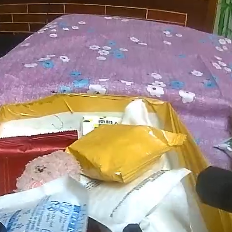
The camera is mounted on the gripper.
- Depth of the pink plush at (x=48, y=167) from the viewer?
- 0.161 m.
- How far away does the yellow pouch at (x=123, y=151) sit from the point where this was shot?
- 0.174 m.
- Point (x=66, y=27) or point (x=102, y=226), which one's closer?
- Point (x=102, y=226).
- How far does point (x=158, y=26) sit from the pink plush at (x=48, y=167)?
- 0.650 m.
- Could you tell me how far apart the yellow pouch at (x=123, y=151) and point (x=141, y=22) really are?
- 0.651 m.
- How far is point (x=210, y=99) from where the picture was taken?
- 0.337 m.
- Distance of point (x=190, y=26) from camera < 0.6 m?
- No.
